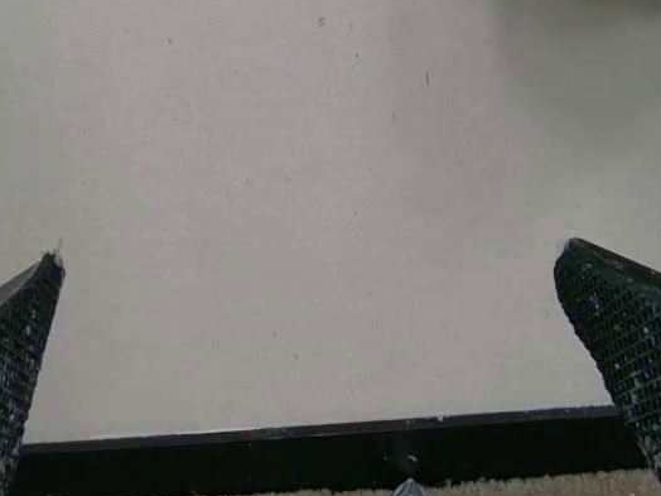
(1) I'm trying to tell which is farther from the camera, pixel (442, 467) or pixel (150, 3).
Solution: Pixel (442, 467) is further away.
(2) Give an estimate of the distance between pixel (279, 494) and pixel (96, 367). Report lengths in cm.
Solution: approx 19.6 centimeters
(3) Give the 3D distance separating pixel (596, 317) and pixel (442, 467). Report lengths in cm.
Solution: It's about 48.9 centimeters.
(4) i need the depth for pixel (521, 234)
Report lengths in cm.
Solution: I'd estimate 51.1 centimeters.
